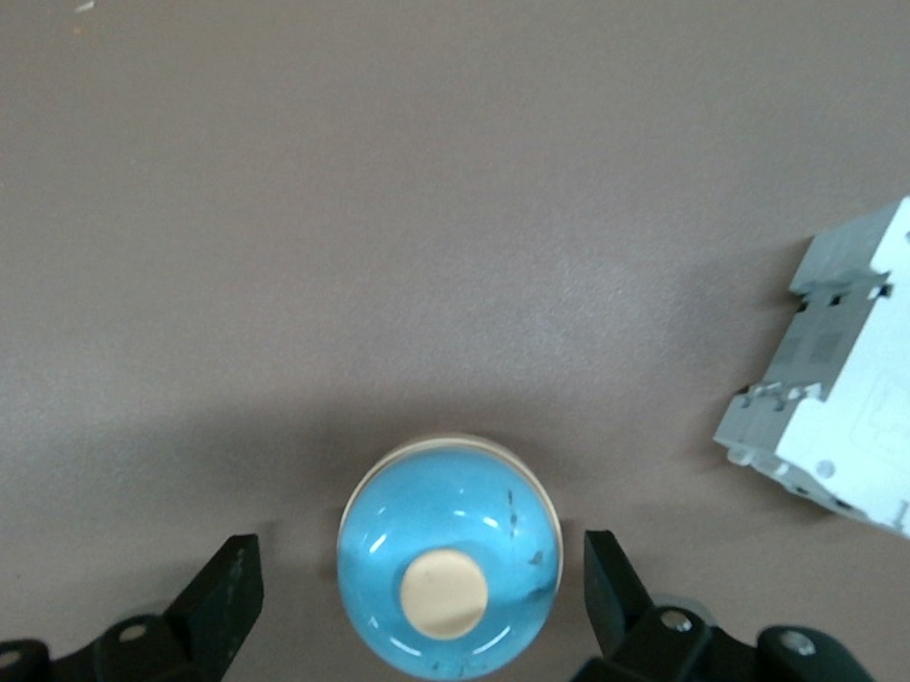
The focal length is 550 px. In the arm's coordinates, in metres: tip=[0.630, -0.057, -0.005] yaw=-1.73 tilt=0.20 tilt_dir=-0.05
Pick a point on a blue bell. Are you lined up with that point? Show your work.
Blue bell: pixel (451, 559)
Where the gripper would land: (421, 543)
Gap right in the picture ≈ 0.010 m
Gap up in the picture ≈ 0.006 m (as if seen from straight overhead; perspective puts the point's pixel below the landing spot)
Picture right, in the arm's axes = (cos(yaw), sin(yaw)) = (cos(-1.73), sin(-1.73)) = (-0.159, -0.987)
Picture up, in the arm's axes = (-sin(yaw), cos(yaw)) = (0.987, -0.159)
Move = gap right * picture right + gap up * picture up = 0.010 * (-0.159, -0.987) + 0.006 * (0.987, -0.159) = (0.004, -0.011) m
Target = tip + move = (0.630, -0.057) + (0.004, -0.011) = (0.634, -0.068) m
Distance to move = sqrt(0.004^2 + (-0.011)^2) = 0.012 m
Lined up (within 0.02 m)? 0.012 < 0.02, so yes
